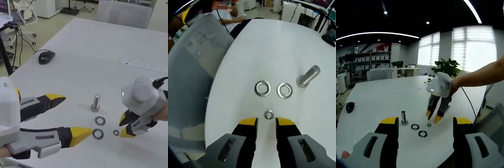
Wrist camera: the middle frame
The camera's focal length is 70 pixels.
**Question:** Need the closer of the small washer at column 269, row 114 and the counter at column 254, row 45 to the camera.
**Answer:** the small washer

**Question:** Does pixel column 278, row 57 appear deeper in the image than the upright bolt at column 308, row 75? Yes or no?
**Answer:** yes

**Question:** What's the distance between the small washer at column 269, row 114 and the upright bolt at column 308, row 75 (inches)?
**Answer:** 4.3 inches

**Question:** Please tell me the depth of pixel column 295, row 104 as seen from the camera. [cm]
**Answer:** 13.5 centimetres

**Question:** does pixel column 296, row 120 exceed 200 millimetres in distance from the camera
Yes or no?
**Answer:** no

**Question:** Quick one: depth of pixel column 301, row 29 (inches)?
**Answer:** 9.2 inches

